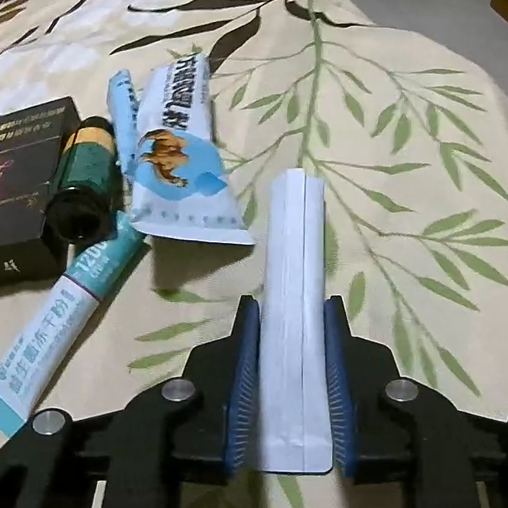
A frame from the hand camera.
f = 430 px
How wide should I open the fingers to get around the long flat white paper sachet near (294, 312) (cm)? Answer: 1.7
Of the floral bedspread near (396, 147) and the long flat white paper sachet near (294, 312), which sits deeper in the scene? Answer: floral bedspread
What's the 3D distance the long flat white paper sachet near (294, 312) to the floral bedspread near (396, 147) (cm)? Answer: 9.1
